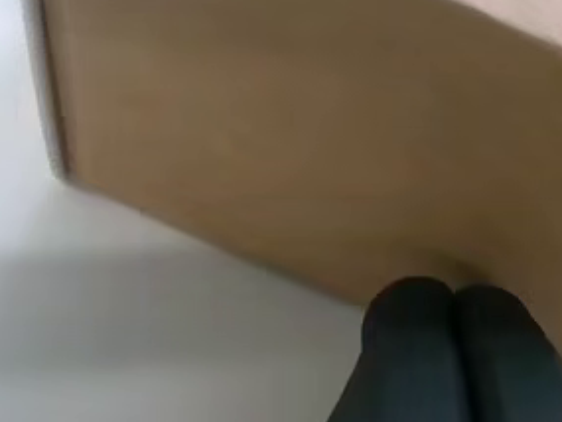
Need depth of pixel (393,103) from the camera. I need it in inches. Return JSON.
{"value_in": 3.1}
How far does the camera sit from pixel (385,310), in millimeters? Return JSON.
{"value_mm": 82}
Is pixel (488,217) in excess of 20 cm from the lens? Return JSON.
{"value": false}
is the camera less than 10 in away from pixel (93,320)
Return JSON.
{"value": true}
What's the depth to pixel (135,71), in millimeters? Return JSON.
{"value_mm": 91}
